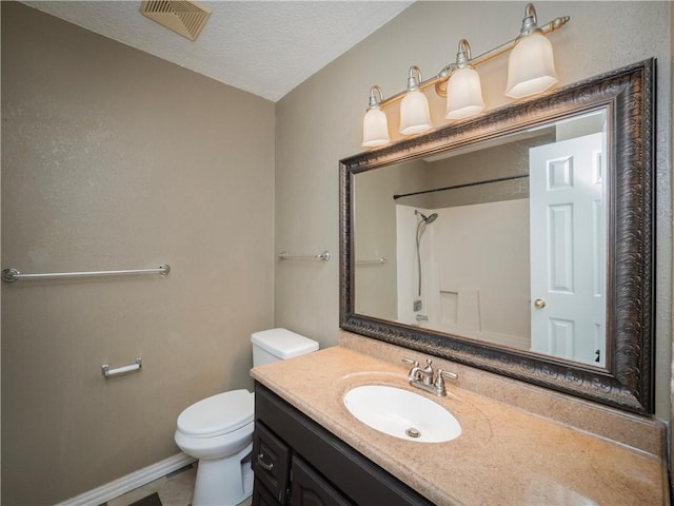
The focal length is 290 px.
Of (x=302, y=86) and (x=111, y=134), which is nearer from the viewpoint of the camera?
(x=111, y=134)

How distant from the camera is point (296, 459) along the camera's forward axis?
939 mm

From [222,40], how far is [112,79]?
2.01ft

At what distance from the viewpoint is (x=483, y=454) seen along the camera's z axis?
683mm

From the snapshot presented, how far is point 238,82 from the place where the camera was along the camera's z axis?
186 cm

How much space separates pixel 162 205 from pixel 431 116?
58.5 inches

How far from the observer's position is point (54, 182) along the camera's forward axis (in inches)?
53.4

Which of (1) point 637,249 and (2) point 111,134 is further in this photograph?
(2) point 111,134

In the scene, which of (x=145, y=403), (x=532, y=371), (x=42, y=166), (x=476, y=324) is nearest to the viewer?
(x=532, y=371)

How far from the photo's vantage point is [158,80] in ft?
5.37

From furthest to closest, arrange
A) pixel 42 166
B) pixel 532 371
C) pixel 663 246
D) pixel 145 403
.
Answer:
pixel 145 403
pixel 42 166
pixel 532 371
pixel 663 246

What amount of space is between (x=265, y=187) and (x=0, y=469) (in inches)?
74.0

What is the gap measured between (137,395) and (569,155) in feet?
7.22

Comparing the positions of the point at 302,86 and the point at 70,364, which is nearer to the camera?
the point at 70,364

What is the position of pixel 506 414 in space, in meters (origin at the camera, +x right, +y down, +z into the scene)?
(0.50, 0.48, 0.86)

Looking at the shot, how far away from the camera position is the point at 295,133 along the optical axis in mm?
1894

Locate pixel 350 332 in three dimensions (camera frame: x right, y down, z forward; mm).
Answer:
(68, 408, 1477)

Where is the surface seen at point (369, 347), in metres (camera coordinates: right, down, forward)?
(0.15, 0.45, 1.36)

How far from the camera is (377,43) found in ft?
4.47

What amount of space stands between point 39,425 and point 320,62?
2297 mm

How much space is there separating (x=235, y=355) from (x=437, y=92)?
1871 mm

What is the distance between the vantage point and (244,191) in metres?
1.96

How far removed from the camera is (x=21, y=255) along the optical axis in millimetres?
1292
